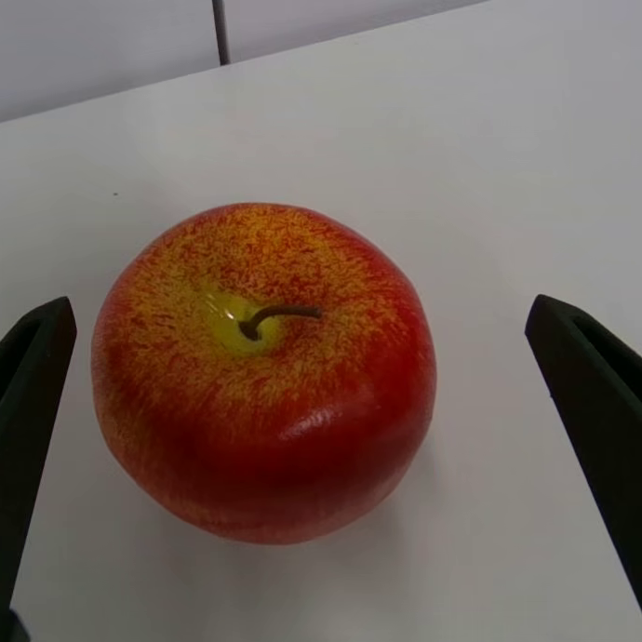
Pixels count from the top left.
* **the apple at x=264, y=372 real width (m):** 0.08
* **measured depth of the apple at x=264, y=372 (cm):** 12
